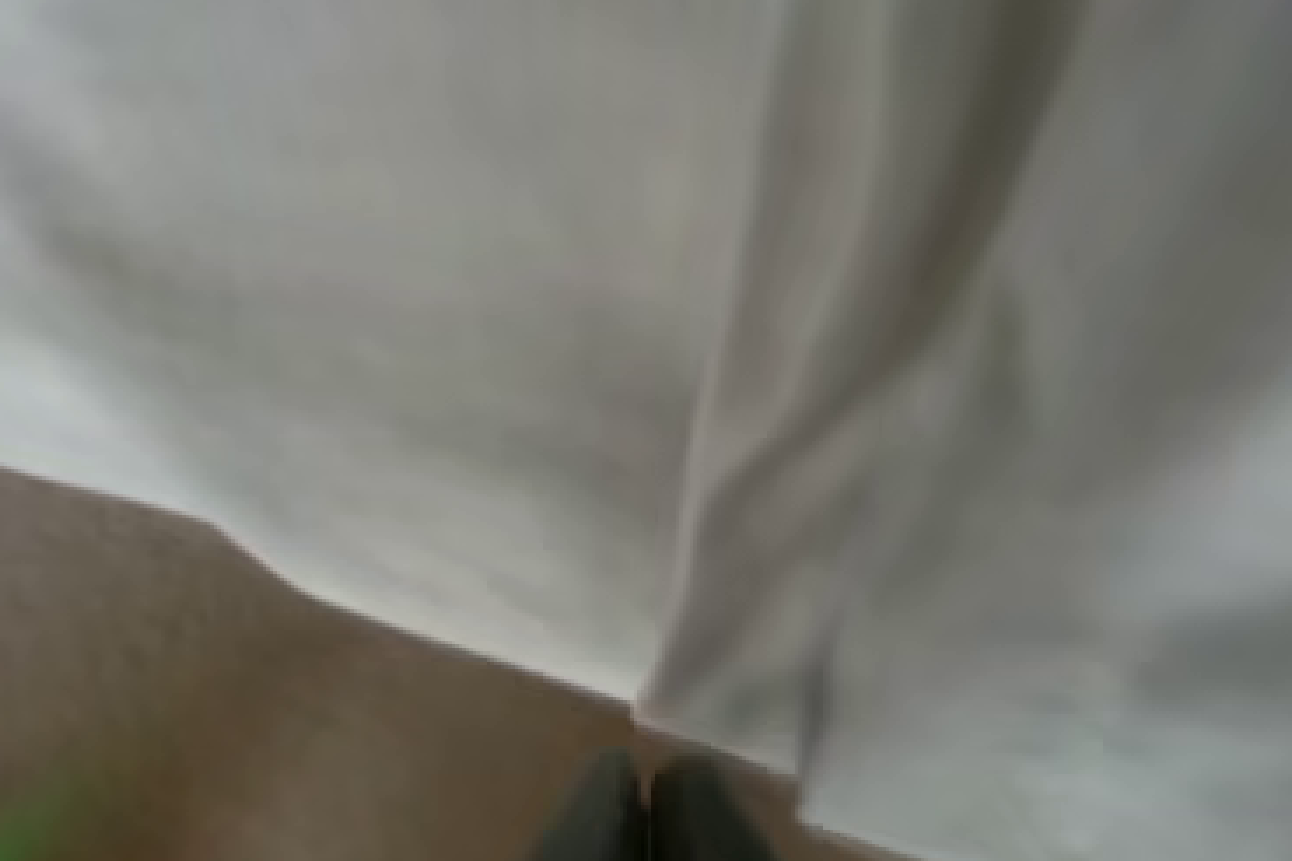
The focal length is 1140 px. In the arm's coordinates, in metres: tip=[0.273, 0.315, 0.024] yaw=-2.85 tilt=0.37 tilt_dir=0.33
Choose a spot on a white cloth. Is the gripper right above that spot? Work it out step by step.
White cloth: at (183, 131)
Where the gripper would land: (734, 631)
Gap right in the image ≈ -0.062 m
Gap up in the image ≈ 0.046 m
Image right, in the arm's axes = (cos(yaw), sin(yaw)) = (cos(-2.85), sin(-2.85)) = (-0.958, -0.287)
Image up, in the arm's axes = (-sin(yaw), cos(yaw)) = (0.287, -0.958)
Move = gap right × image right + gap up × image up = -0.062 × (-0.958, -0.287) + 0.046 × (0.287, -0.958) = (0.073, -0.026) m
Goal = tip + move = (0.273, 0.315) + (0.073, -0.026) = (0.346, 0.289) m
Length of the move = √(0.073² + (-0.026)²) = 0.077 m
Lined up (within 0.02 m)? 0.077 ≥ 0.02, so no
